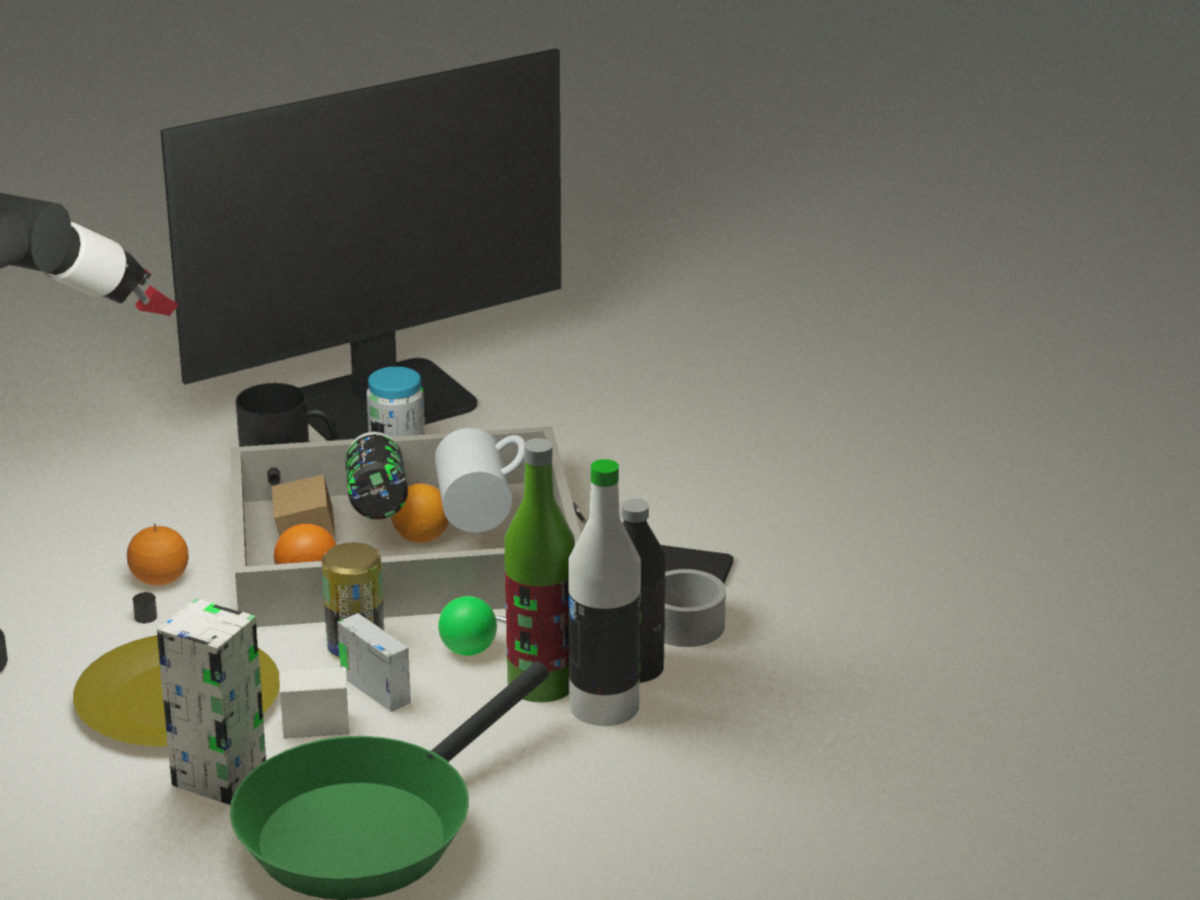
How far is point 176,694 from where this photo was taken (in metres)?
2.656

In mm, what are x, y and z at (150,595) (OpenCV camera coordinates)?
(-518, 168, 3002)

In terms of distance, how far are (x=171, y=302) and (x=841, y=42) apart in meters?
1.936

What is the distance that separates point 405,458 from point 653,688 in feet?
1.751

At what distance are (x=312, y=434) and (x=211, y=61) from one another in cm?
143.6

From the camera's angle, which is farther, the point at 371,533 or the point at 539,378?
the point at 539,378

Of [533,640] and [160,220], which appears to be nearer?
[533,640]

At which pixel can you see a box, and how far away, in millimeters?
(211,698), 2634 millimeters

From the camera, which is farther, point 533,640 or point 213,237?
point 213,237

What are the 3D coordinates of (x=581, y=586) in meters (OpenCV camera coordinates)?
(-0.019, 0.144, 2.743)

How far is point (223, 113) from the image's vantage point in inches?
173.62

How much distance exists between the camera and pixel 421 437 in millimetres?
3237

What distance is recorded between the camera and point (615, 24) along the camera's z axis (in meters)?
4.805

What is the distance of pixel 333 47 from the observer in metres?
4.696

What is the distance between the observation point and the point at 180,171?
10.400ft

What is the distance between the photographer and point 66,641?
2.965 meters

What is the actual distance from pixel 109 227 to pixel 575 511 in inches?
44.91

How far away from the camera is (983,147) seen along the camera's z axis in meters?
4.276
